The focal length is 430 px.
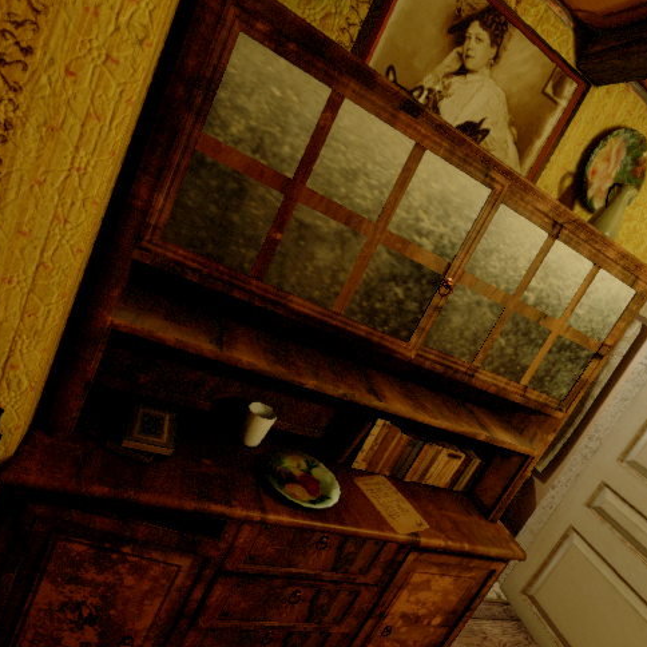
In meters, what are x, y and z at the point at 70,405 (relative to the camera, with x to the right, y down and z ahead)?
(-0.69, 0.23, 1.21)

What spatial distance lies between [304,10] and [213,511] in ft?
5.20

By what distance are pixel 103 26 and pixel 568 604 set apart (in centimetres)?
350

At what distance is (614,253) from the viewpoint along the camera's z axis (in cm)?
148

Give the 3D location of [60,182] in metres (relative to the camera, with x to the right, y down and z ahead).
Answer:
(-0.54, -0.29, 0.92)

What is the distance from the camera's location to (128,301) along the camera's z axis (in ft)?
4.27

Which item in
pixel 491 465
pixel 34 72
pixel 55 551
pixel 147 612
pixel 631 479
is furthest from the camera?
pixel 631 479

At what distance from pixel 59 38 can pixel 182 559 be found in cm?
128

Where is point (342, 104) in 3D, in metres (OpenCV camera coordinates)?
(0.05, -0.55, 1.08)

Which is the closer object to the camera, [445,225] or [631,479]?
[445,225]

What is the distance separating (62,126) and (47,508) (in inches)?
36.0

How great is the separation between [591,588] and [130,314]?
2.99 meters

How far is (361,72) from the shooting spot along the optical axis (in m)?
1.07

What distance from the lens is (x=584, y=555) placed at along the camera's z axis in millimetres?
2587

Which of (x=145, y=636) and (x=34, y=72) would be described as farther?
(x=145, y=636)

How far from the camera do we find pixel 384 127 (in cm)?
111

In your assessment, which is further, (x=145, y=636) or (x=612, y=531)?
(x=612, y=531)

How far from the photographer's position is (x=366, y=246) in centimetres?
121

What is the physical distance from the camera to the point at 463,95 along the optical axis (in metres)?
1.61

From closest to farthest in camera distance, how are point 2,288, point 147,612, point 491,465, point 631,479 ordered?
point 2,288 → point 147,612 → point 491,465 → point 631,479

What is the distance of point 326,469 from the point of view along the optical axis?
162 cm

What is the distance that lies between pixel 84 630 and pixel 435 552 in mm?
1175

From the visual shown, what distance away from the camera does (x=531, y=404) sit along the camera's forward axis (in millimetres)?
1674
